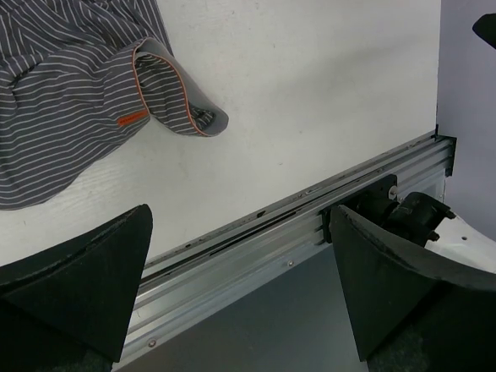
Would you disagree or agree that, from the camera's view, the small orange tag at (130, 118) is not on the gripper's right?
agree

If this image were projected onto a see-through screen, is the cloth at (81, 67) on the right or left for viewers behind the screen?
right

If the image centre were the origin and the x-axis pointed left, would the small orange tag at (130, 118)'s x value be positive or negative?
positive

